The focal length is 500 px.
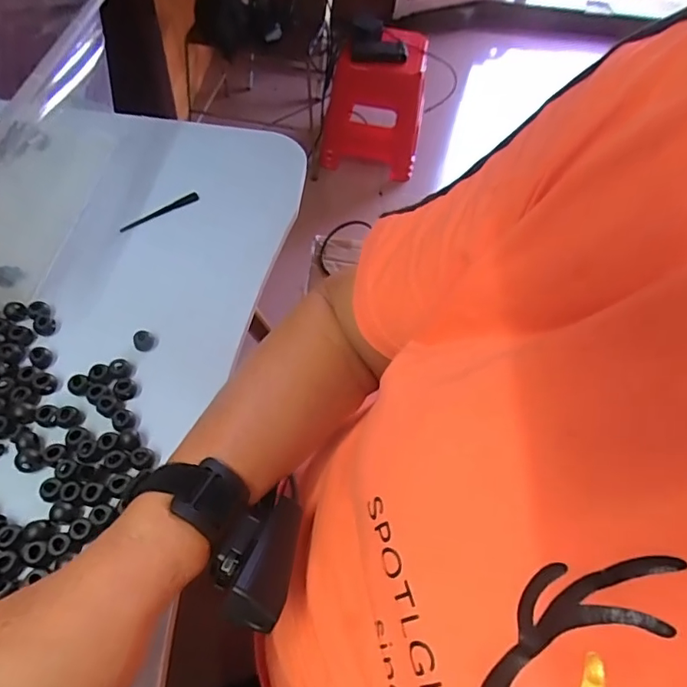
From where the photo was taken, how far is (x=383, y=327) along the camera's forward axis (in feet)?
0.93

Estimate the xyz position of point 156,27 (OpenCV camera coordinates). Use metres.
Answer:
(-0.615, -1.024, 1.637)

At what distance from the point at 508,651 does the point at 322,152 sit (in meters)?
1.68

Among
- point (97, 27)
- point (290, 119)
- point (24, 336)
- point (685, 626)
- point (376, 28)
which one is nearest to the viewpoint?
point (685, 626)

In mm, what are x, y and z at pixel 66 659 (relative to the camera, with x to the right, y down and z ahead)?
(-111, 126, 191)

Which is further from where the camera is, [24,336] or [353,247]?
[353,247]

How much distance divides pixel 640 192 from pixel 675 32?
5.7 centimetres

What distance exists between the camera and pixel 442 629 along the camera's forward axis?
0.604 feet

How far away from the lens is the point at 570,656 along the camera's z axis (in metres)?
0.16

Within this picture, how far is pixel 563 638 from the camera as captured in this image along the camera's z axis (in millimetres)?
159

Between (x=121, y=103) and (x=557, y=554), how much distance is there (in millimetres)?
1730

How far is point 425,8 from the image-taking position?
220.2cm

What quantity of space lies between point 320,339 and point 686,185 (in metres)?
0.20

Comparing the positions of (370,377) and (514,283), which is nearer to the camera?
(514,283)

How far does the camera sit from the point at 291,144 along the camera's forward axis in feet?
1.92

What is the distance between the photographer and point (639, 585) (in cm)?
15.2

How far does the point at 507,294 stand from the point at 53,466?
343 millimetres

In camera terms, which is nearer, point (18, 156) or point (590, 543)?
point (590, 543)

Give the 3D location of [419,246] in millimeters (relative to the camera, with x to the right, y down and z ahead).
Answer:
(38, -49, 258)

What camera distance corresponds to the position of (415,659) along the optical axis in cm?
18.9

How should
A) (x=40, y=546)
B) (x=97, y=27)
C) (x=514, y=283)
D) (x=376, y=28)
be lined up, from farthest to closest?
(x=376, y=28), (x=97, y=27), (x=40, y=546), (x=514, y=283)

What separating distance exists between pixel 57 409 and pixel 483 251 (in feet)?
1.12

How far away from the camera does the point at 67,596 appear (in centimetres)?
20.5
